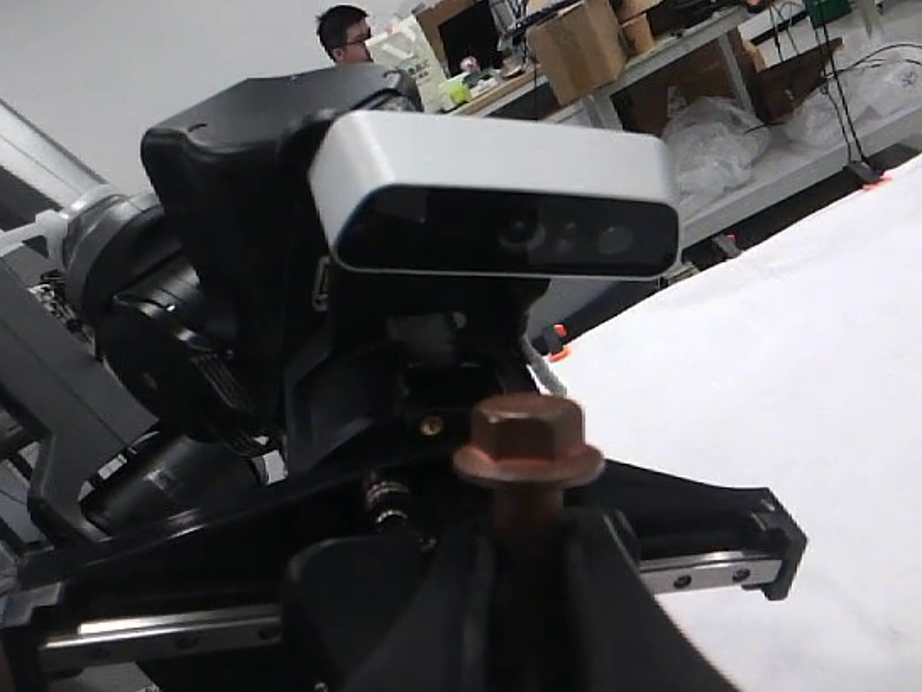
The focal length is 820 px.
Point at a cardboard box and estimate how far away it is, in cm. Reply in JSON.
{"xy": [579, 46], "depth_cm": 212.4}
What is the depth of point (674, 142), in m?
2.578
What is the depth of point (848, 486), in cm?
40.2
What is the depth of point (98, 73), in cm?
353.6
